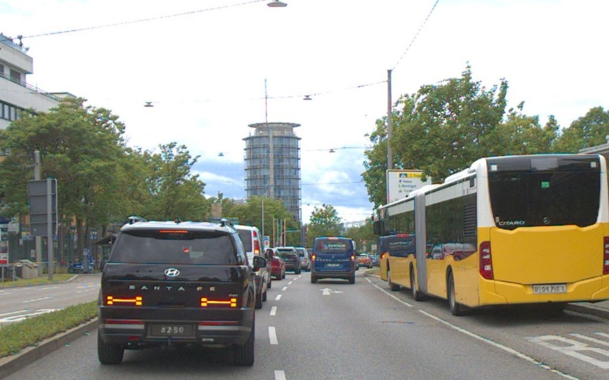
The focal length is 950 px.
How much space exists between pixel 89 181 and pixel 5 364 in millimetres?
67939

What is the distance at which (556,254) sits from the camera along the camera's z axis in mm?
17565

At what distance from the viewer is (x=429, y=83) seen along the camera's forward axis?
120 feet

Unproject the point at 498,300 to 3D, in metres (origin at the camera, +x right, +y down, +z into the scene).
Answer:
(3.61, 1.97, 17.53)

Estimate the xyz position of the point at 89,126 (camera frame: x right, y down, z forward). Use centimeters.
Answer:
(-1593, -449, 7187)

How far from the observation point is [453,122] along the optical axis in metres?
37.3

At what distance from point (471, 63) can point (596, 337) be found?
2375 cm

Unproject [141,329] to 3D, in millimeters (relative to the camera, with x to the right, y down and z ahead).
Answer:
(-1795, 1471, 10508)

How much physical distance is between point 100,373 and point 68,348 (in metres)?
2.57

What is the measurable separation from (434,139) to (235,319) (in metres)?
25.4

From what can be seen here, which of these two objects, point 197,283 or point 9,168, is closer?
point 197,283

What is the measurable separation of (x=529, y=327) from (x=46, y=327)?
8.36m

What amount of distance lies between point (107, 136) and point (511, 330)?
58866 mm

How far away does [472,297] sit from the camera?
18.8 meters

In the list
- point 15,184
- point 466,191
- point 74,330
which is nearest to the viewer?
point 74,330

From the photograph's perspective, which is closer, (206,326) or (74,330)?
(206,326)

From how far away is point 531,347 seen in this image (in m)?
14.0

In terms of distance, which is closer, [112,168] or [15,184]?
[15,184]

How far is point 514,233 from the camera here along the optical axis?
17569mm

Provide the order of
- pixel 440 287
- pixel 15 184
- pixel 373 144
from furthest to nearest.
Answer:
pixel 15 184, pixel 373 144, pixel 440 287

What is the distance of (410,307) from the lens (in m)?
22.8

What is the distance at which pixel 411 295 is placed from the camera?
27.9 m

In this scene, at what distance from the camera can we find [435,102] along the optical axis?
36153 mm
